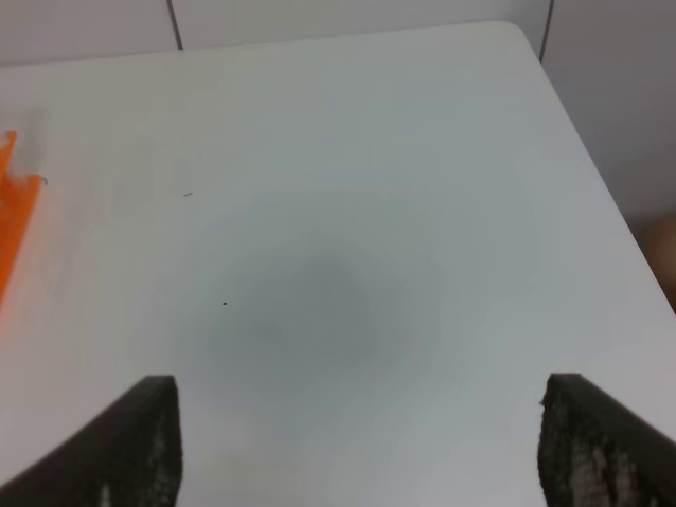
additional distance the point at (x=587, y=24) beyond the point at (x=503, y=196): 18.5cm.
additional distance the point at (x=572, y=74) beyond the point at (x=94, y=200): 22.0cm.
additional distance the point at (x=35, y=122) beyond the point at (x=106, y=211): 8.2cm.
